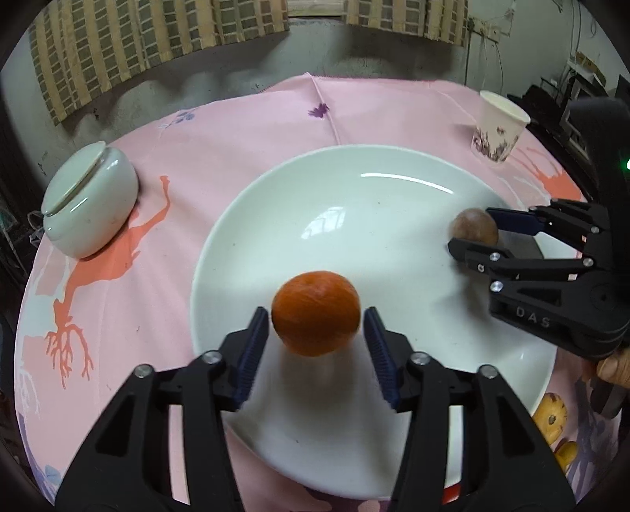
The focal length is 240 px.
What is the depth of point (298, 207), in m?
0.186
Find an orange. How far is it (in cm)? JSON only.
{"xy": [315, 312], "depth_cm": 9.4}
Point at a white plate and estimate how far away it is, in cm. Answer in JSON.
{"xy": [393, 166], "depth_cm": 19.9}
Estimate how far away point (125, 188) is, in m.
0.191
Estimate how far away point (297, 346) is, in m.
0.102
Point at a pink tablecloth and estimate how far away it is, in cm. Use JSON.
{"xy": [236, 130], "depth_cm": 26.7}
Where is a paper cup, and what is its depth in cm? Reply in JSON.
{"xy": [498, 128], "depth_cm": 19.3}
